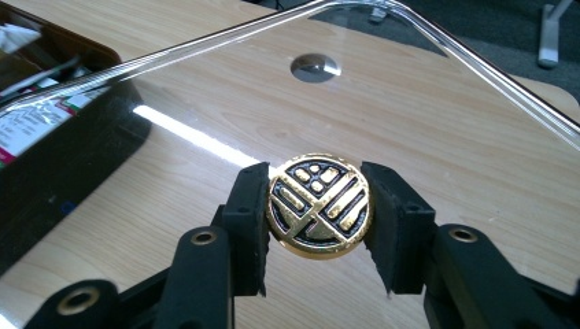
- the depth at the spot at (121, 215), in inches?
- about 8.9 inches
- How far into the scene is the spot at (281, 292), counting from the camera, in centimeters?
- about 19.4 centimeters
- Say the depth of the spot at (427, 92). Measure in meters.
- about 0.298 meters
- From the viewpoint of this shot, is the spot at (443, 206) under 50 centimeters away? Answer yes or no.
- yes
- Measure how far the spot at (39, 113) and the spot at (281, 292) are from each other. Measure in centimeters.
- about 21.4 centimeters
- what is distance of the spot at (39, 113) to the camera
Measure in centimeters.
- about 21.3 centimeters
